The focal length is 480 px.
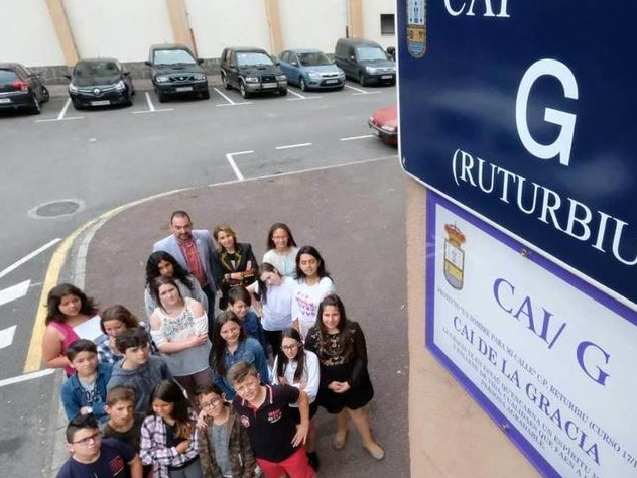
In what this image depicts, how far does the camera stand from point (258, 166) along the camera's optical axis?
1036cm

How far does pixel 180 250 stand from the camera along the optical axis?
4547mm

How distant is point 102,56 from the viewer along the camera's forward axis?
64.7ft

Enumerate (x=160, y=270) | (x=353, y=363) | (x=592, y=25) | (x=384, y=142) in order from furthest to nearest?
(x=384, y=142)
(x=160, y=270)
(x=353, y=363)
(x=592, y=25)

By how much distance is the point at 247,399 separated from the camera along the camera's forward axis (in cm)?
304

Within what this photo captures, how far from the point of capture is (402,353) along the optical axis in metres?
4.80

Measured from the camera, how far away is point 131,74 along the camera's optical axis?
66.4 ft

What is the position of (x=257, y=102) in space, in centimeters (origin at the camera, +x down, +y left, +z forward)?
(-466, 205, 1649)

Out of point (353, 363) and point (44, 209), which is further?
point (44, 209)

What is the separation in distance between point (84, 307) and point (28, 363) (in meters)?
1.68

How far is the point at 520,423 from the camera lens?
139 centimetres

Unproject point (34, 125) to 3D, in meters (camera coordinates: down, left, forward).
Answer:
(-3.27, 8.14, 14.39)

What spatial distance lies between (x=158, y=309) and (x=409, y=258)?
8.72 ft

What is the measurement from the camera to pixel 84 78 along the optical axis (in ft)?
52.1

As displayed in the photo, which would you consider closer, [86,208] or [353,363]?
[353,363]

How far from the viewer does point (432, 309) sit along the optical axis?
1696 millimetres

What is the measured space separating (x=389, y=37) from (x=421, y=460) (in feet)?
78.8

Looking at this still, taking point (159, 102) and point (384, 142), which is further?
point (159, 102)

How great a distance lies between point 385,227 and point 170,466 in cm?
492

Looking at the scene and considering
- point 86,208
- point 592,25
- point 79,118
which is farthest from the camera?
point 79,118

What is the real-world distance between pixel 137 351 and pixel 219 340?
563 mm

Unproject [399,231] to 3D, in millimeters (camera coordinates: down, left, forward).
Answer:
(-117, -1264, 7310)

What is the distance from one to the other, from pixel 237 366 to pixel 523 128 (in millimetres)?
2404
